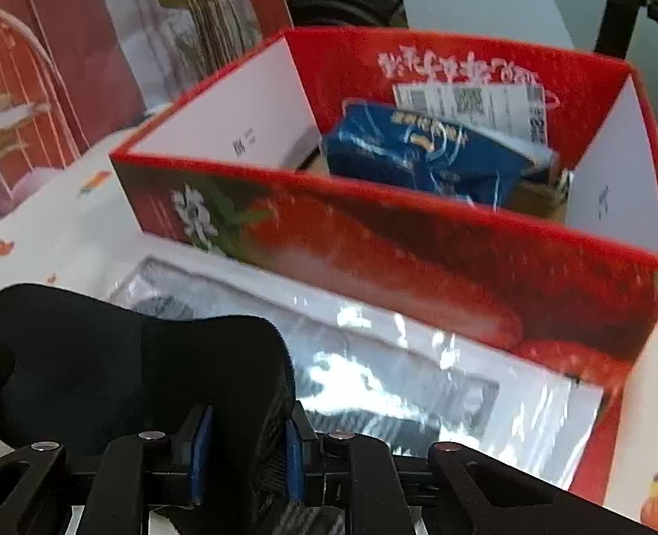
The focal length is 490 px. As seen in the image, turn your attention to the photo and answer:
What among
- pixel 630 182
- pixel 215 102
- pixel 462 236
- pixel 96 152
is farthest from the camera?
pixel 96 152

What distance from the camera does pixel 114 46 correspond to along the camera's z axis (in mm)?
581

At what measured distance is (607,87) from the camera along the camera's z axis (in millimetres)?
308

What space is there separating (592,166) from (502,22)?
2.008ft

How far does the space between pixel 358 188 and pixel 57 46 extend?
518 mm

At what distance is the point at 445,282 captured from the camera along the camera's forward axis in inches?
8.45

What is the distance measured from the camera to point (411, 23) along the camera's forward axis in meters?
0.787

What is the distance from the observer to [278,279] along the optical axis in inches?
10.49

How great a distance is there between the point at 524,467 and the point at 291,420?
125mm

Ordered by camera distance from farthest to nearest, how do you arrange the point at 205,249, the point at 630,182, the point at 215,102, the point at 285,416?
the point at 215,102 → the point at 205,249 → the point at 630,182 → the point at 285,416

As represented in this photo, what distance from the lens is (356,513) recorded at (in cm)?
7.2

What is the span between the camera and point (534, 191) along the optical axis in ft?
1.242

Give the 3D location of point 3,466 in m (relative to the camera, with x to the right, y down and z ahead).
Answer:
(-0.061, 0.038, 0.072)

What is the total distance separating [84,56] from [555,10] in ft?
2.782

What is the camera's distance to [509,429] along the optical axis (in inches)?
7.81

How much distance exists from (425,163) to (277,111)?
15.3 centimetres

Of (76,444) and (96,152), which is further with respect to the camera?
(96,152)

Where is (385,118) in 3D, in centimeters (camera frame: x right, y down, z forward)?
(4.4, -10.9, 34.8)

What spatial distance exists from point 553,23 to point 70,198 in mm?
890

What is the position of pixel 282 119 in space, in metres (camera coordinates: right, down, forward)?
(-0.038, -0.131, 0.418)

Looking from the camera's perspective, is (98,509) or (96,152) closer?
(98,509)

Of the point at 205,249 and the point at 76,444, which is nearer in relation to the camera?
the point at 76,444

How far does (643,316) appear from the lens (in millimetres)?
171
